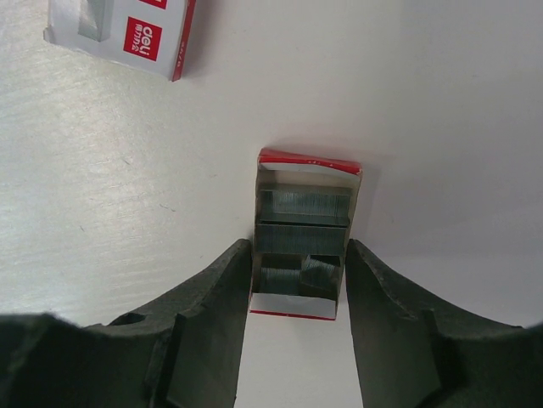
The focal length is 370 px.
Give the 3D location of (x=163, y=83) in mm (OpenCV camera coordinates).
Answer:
(-37, -42, 129)

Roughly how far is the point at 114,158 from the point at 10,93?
1.57 inches

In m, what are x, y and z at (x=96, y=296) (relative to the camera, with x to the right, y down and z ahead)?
(-0.078, 0.041, 0.169)

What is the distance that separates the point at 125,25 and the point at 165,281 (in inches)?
3.98

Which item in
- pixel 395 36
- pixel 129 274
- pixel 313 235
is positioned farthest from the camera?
pixel 129 274

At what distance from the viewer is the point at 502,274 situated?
0.492ft

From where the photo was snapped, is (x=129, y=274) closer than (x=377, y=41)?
No

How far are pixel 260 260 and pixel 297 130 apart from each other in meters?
0.052

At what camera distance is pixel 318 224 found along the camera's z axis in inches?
5.38

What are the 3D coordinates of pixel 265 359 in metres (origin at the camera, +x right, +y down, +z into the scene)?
(-0.002, 0.076, 0.178)

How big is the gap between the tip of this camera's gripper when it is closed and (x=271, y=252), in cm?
1.3

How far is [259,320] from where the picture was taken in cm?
16.9

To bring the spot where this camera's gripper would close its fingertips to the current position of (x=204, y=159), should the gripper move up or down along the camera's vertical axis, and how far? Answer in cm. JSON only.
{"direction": "up", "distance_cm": 3.4}

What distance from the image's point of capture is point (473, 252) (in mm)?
147

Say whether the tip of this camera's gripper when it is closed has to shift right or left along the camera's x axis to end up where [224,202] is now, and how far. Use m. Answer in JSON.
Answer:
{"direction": "left", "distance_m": 0.029}

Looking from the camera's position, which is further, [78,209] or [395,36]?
[78,209]

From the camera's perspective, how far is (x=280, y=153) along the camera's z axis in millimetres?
133

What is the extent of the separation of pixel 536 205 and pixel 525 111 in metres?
0.039

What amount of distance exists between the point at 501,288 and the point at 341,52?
0.401 ft

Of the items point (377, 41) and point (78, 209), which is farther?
point (78, 209)

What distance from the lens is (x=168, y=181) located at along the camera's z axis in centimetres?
14.4

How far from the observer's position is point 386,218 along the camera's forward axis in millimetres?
143

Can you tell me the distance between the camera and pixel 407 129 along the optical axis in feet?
0.423

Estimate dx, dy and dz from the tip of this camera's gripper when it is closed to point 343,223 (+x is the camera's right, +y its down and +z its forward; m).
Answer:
(0.016, -0.010, -0.013)

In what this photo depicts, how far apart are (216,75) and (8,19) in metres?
0.069

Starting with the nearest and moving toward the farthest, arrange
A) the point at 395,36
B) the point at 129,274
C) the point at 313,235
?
the point at 395,36
the point at 313,235
the point at 129,274

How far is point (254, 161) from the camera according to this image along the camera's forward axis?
13.8 centimetres
